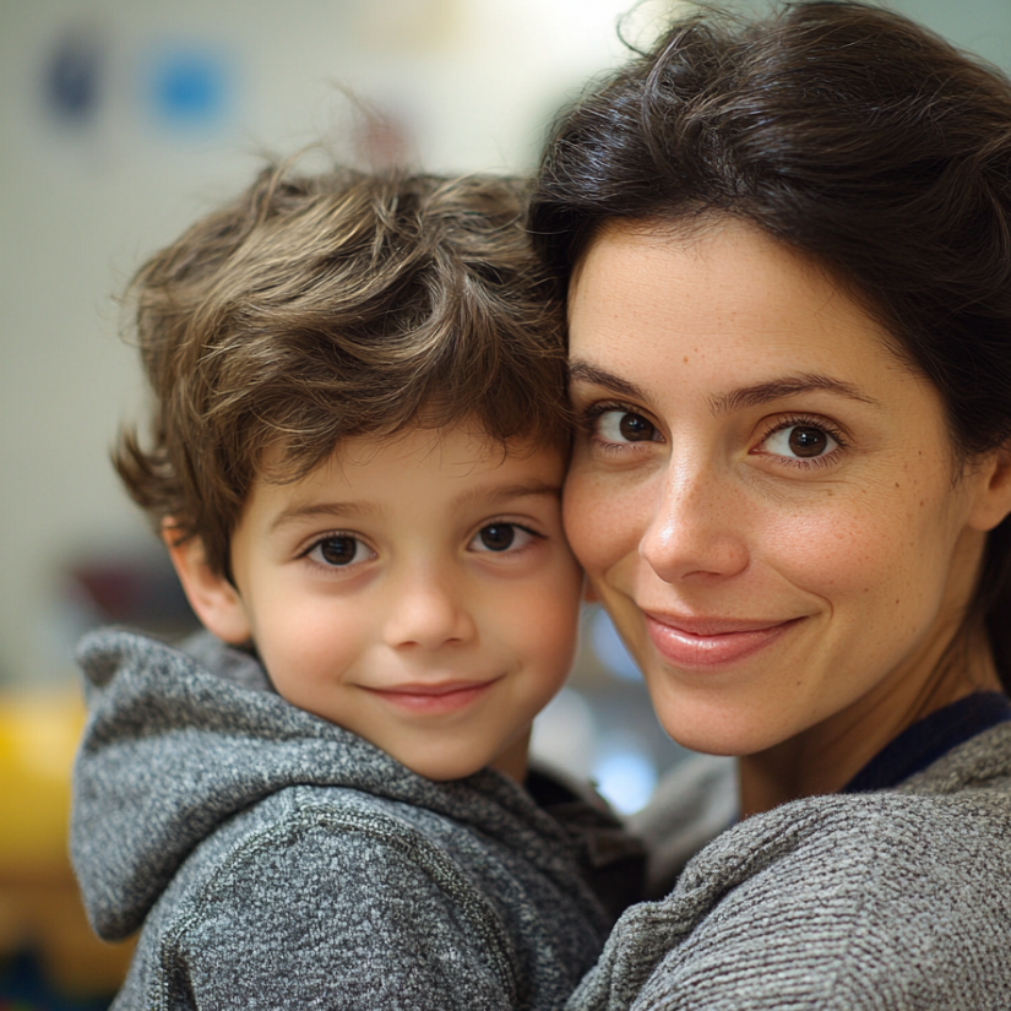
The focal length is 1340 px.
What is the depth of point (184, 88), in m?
4.191
